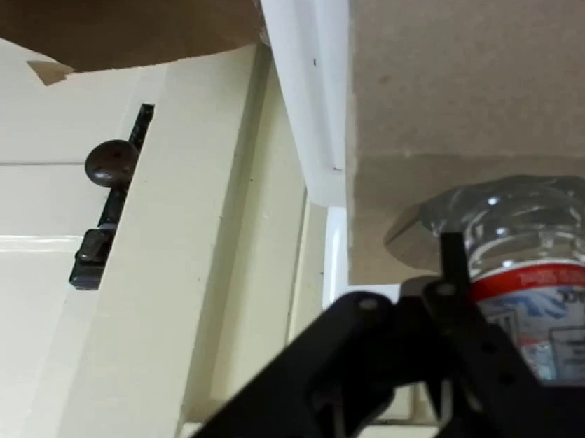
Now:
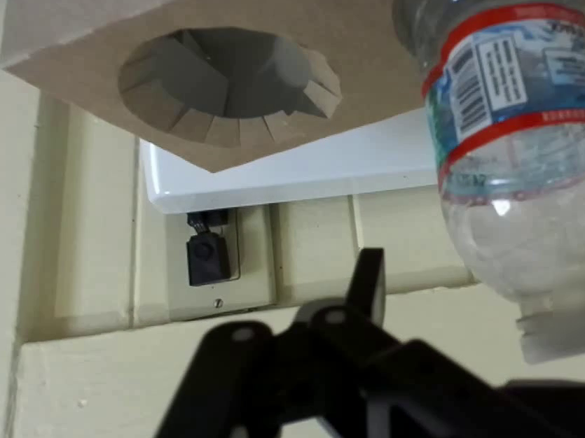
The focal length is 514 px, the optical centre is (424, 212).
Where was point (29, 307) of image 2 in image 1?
[193, 387]
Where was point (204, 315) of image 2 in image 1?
hidden
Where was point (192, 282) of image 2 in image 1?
hidden
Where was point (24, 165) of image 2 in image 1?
[206, 252]
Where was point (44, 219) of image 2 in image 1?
[214, 303]
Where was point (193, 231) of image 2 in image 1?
hidden
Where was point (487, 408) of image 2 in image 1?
on the gripper
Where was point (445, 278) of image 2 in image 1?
hidden
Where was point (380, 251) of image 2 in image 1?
on the gripper
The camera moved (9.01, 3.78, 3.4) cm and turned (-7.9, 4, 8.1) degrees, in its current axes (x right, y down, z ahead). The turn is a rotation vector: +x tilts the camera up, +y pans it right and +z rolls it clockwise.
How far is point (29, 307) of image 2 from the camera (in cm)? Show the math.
Same point in image 1: (193, 387)
Lens distortion: small
Corrected for the turn = (193, 387) rotated by (7.9, -4, -8.1) degrees = (181, 348)
Disparity in x = 181 − 29 = 152 px
Pixels from centre = 181 − 424 = -243 px
Depth = (focal length × move right − pixels from centre × move ahead) ÷ disparity = (514 × 9.01 − (-243) × 3.4) ÷ 152 = (4631.14 − (-826.2)) ÷ 152 = 5457.34 ÷ 152 = 35.9 cm
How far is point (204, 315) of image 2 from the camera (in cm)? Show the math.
Same point in image 1: hidden, so can't triangulate
Depth by eye ≈ 36.4 cm
